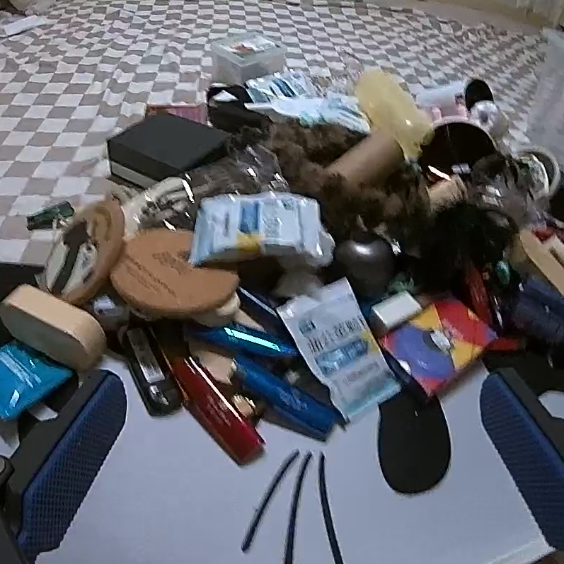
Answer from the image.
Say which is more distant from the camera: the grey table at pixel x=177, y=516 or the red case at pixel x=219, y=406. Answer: red case
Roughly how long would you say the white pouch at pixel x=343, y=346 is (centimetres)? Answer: 9.7
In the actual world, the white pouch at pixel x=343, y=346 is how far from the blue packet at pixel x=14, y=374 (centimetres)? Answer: 24.2
